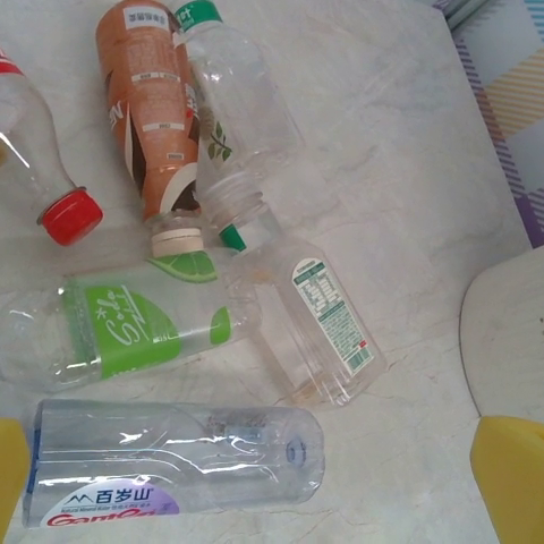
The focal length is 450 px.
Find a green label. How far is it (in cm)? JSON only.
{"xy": [136, 337], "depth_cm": 21.4}
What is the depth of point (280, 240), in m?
0.296
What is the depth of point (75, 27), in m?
0.319
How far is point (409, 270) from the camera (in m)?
0.419
